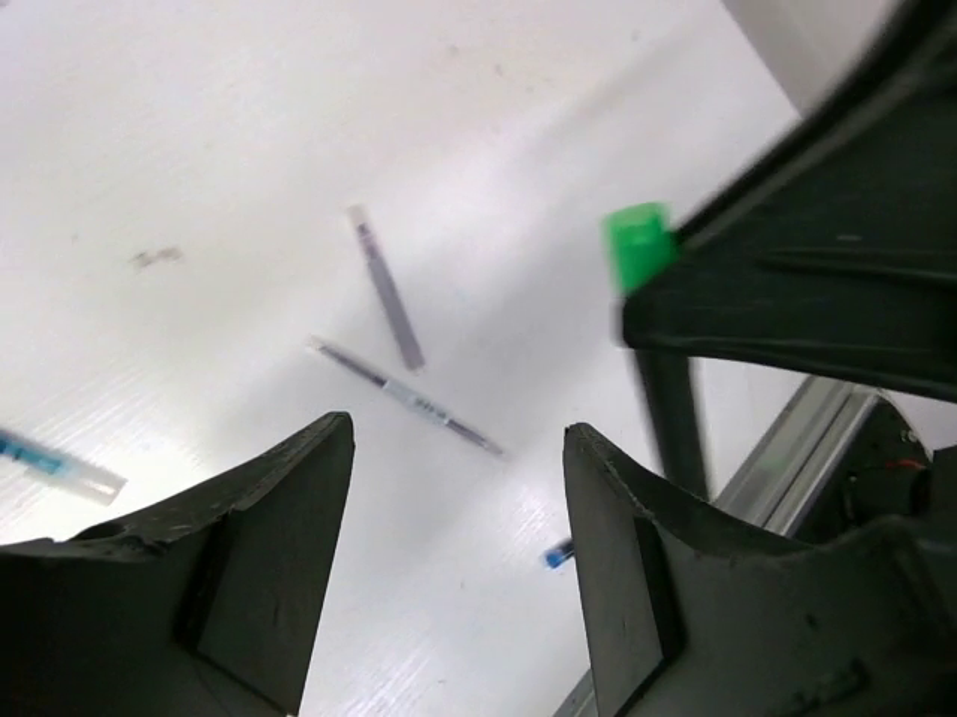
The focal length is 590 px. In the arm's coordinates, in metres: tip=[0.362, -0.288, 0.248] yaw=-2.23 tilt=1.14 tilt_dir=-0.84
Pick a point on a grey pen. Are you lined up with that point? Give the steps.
Grey pen: pixel (399, 392)
Where the gripper would land, going straight down: (328, 466)
Offset right in the image: about 0.042 m
Offset up in the image: about 0.049 m
Image right, in the arm's axes = (cos(yaw), sin(yaw)) = (cos(-2.23), sin(-2.23)) = (-0.612, -0.790)
Image up, in the arm's axes = (-sin(yaw), cos(yaw)) = (0.790, -0.612)
Move = offset right * image right + offset up * image up = 0.042 * (-0.612, -0.790) + 0.049 * (0.790, -0.612) = (0.013, -0.063) m
Target = tip + move = (0.362, -0.288) + (0.013, -0.063) = (0.375, -0.351) m
Distance to move = sqrt(0.013^2 + (-0.063)^2) = 0.064 m
Lined up (within 0.02 m)? 0.064 >= 0.02, so no
